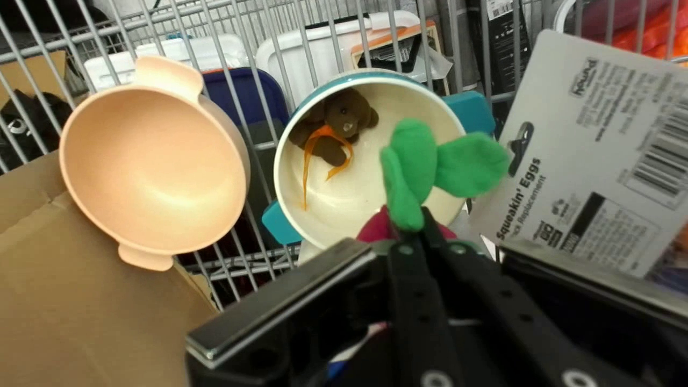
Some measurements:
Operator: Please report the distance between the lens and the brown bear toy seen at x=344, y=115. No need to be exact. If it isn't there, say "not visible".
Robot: 26 cm.
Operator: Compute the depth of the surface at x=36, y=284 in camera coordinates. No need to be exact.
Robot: 24 cm.
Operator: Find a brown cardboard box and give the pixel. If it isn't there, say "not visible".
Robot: x=81, y=301
